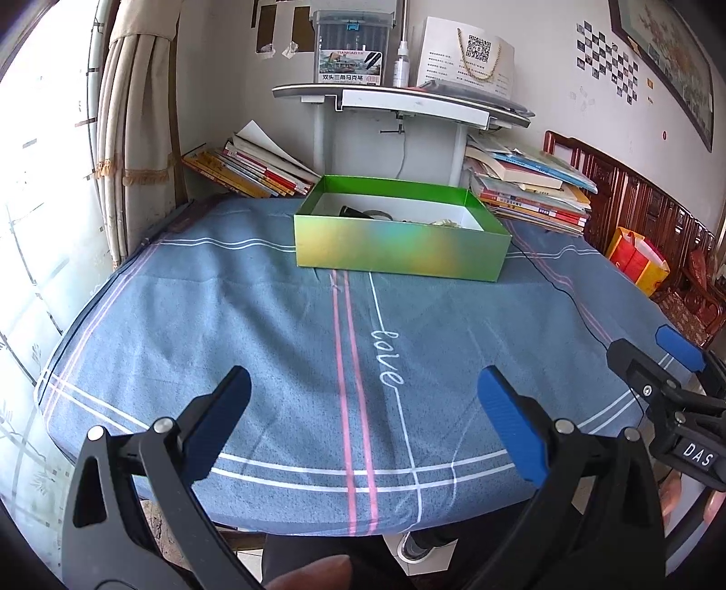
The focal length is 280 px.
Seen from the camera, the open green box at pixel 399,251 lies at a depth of 339 millimetres.
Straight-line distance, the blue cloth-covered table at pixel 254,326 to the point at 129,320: 174 millimetres.
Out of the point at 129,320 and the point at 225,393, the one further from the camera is the point at 129,320.
